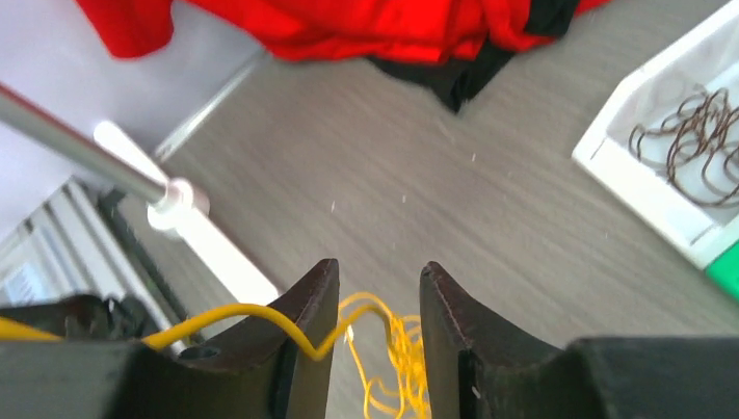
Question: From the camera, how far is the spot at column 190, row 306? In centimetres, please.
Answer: 43.5 centimetres

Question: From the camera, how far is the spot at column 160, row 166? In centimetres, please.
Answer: 53.4 centimetres

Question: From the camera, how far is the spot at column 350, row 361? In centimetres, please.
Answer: 36.0 centimetres

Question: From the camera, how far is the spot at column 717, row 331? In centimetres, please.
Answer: 28.7 centimetres

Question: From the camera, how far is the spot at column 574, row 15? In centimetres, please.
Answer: 43.1 centimetres

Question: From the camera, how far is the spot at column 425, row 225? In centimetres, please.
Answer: 39.1 centimetres

